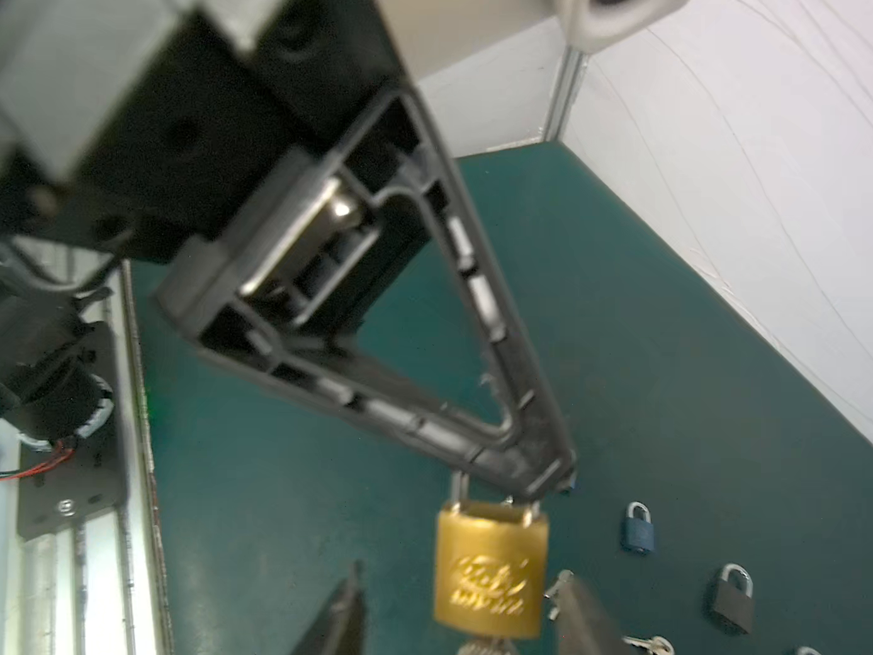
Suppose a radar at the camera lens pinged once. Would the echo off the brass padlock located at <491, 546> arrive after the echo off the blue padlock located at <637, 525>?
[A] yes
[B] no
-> [B] no
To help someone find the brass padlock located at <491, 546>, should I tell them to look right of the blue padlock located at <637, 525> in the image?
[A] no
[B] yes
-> [A] no
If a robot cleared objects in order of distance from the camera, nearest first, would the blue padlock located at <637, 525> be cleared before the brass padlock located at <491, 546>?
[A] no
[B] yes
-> [A] no
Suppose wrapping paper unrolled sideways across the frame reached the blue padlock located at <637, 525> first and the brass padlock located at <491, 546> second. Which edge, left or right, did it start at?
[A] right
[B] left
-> [A] right
